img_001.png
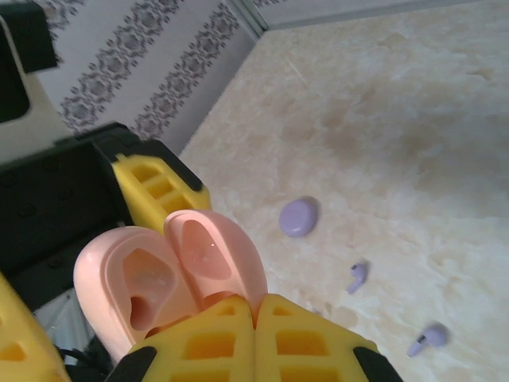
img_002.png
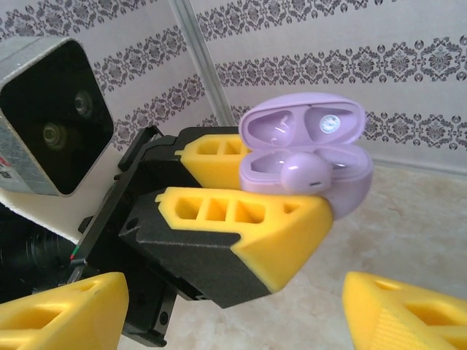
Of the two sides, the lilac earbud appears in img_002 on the right.
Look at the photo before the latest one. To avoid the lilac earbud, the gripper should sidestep left.
